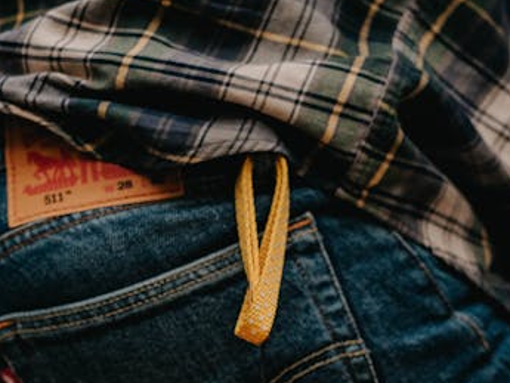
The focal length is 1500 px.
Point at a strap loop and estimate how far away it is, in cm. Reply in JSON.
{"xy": [262, 252], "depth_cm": 63.6}
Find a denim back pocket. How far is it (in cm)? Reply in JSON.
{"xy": [201, 368], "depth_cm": 64.4}
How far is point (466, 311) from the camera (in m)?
0.672
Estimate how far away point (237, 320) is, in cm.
63.7
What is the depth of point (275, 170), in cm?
65.1
